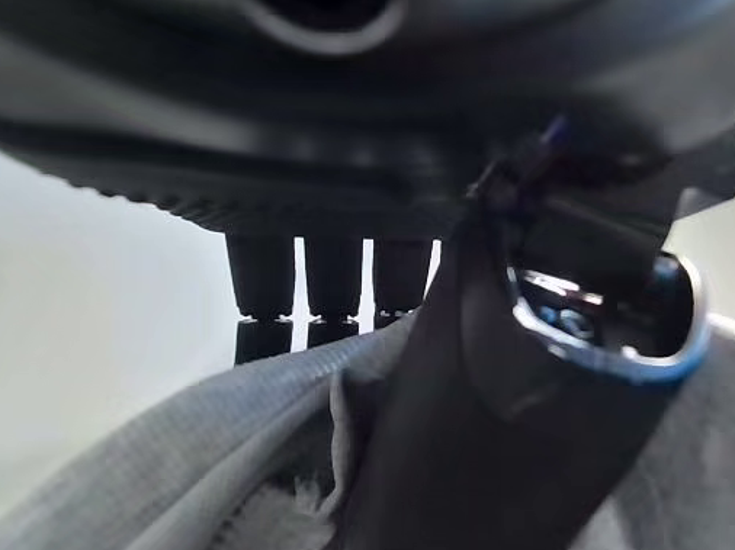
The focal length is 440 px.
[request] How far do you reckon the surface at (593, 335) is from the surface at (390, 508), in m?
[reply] 0.05
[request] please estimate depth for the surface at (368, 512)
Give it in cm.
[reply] 8
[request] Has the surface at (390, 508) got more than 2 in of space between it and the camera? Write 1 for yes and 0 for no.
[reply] 1
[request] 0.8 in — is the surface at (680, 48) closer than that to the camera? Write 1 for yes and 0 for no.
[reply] 0
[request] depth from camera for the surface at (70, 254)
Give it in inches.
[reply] 7
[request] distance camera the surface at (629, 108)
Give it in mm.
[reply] 52
